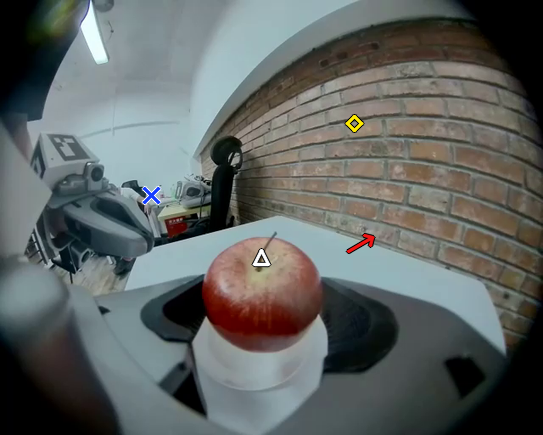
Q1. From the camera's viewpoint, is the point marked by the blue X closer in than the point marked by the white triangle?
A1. Nope

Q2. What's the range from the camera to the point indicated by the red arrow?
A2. 33 cm

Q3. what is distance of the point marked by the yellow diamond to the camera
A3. 29 cm

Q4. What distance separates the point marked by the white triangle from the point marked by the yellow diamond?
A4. 46 cm

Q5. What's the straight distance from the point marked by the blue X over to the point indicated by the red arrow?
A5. 268 cm

